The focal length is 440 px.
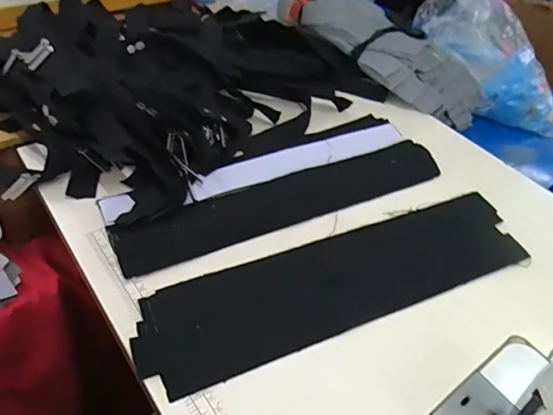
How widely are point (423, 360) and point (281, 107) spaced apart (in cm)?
39.0

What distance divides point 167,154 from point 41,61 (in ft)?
0.699

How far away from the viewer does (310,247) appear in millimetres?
462

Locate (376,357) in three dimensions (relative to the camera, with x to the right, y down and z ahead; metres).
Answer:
(0.087, 0.131, 0.387)

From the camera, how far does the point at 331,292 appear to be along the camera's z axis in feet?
1.393

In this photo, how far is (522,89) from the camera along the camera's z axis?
0.757m

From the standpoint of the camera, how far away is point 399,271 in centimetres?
44.9

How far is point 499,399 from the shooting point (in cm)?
36.8

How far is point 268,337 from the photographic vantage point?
0.385 meters

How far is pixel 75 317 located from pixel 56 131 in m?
0.265

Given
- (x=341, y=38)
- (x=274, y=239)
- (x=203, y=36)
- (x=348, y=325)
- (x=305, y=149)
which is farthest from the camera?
(x=341, y=38)

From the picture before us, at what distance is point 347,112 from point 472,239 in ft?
0.854

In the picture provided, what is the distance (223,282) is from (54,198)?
0.218 meters

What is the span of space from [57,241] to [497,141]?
2.427 ft

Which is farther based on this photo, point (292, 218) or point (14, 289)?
point (14, 289)

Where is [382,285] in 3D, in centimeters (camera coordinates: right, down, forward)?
(10.5, 7.7, 43.6)

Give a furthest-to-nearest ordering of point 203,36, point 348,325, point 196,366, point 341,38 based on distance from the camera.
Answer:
1. point 341,38
2. point 203,36
3. point 348,325
4. point 196,366

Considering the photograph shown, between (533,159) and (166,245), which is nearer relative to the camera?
(166,245)

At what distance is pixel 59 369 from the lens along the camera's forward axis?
61.6cm

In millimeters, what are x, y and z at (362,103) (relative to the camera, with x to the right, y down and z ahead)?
(129, -156, 662)

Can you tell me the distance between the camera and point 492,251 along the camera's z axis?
480 mm

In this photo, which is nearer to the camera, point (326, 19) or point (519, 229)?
point (519, 229)

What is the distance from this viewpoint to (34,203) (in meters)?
0.577
